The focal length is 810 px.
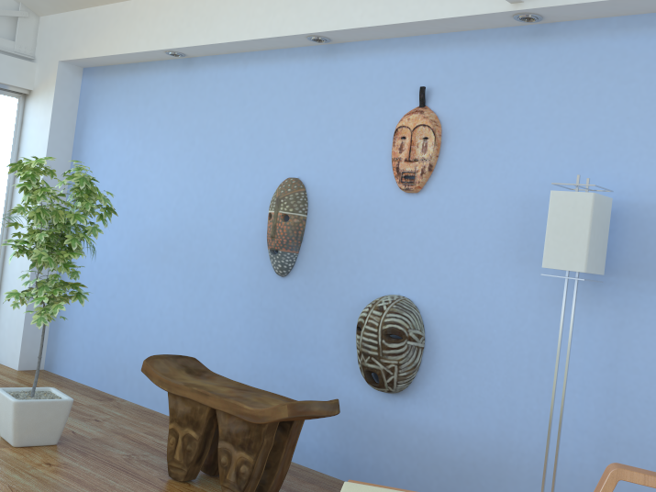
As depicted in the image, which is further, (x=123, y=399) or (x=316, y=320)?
(x=123, y=399)

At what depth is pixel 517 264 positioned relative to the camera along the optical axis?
3.49m

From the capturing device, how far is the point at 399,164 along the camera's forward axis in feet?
12.8

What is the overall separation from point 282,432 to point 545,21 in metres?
2.10

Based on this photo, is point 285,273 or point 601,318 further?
point 285,273

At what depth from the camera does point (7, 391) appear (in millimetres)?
4069

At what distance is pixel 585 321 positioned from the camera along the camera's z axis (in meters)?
3.28

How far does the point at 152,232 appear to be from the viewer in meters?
5.18

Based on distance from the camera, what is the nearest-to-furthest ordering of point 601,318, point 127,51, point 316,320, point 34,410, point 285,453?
point 601,318 < point 285,453 < point 34,410 < point 316,320 < point 127,51

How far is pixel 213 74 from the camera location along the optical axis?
4913 mm

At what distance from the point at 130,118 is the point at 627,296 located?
352 cm

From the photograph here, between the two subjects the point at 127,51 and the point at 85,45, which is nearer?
the point at 127,51

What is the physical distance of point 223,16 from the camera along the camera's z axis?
4.59m

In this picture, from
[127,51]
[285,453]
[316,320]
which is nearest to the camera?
[285,453]

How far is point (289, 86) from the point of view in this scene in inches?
176

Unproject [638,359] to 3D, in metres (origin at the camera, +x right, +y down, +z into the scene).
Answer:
(1.19, 0.43, 3.13)

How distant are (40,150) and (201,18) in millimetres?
1805

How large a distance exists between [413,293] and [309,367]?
2.45 ft

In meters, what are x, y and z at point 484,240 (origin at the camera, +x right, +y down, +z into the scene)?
(0.69, -0.03, 3.61)

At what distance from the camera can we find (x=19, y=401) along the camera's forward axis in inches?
151

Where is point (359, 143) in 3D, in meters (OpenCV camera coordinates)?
(0.16, -0.52, 4.12)

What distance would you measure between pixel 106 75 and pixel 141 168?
84cm

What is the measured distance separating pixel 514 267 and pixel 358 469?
4.17ft
